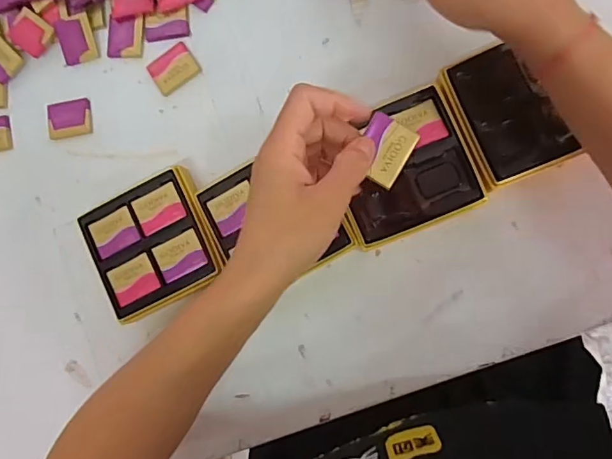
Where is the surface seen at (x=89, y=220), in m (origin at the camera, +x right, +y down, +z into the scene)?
(-0.177, -0.007, 0.406)

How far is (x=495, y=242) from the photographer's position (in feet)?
1.237

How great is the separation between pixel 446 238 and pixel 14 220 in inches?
15.02

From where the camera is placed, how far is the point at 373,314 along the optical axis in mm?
392

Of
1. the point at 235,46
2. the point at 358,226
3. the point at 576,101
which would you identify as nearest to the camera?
the point at 576,101

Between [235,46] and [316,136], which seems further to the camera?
[235,46]

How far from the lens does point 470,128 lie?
359mm

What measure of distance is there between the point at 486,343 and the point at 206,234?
23.0 cm

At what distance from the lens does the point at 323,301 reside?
400 millimetres

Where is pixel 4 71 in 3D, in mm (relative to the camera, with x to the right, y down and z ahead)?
(-276, -145, 455)

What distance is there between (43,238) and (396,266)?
0.313m

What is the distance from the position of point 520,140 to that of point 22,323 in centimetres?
45.3

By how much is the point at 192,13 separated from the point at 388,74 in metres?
0.180

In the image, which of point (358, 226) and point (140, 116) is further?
point (140, 116)

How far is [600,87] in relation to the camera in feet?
0.903

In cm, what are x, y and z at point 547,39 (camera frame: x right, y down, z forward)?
(13.3, -10.4, 27.3)

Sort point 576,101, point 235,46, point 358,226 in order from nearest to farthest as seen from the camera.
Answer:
point 576,101, point 358,226, point 235,46

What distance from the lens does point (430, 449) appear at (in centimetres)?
29.9

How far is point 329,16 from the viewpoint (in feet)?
1.353

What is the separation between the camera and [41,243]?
1.467ft

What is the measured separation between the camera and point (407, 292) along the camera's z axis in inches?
15.24

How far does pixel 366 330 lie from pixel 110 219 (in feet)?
0.742

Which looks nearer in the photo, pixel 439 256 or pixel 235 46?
pixel 439 256
